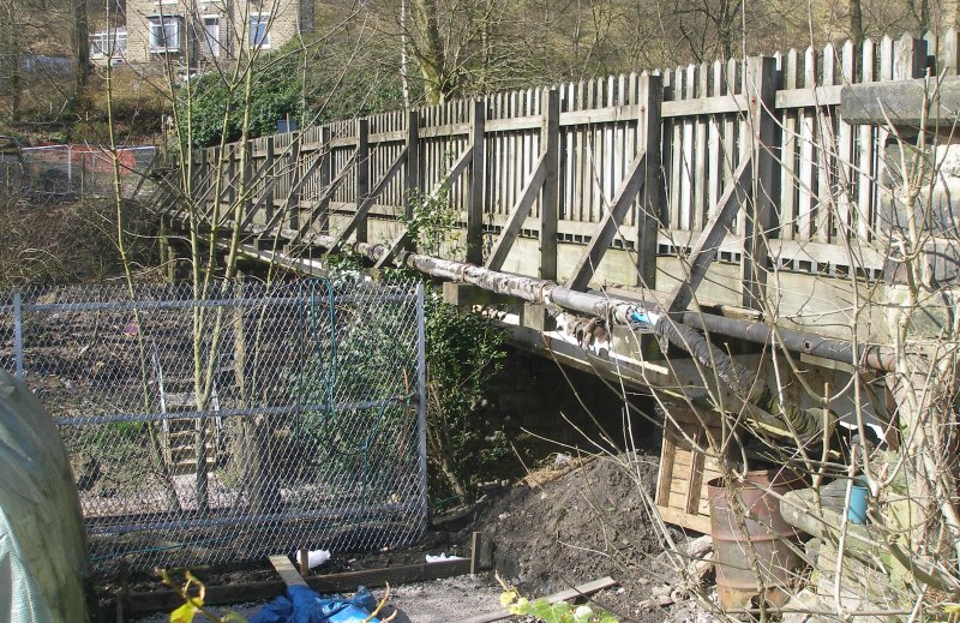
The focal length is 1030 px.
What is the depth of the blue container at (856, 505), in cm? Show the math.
Endpoints: (858, 480), (856, 524)
Real span ≈ 20.5 cm
Span in pixels = √((858 - 856)² + (524 - 480)²) = 44 px
Distance from the camera = focal length · real span / span in pixels = 1030 · 20.5 / 44 = 479.9 cm
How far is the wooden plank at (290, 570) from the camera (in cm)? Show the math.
Endpoints: (269, 556), (306, 585)
Real span ≈ 36.6 cm
Span in pixels = √((306 - 269)² + (585 - 556)²) = 47 px
Distance from the camera = focal length · real span / span in pixels = 1030 · 36.6 / 47 = 802.1 cm
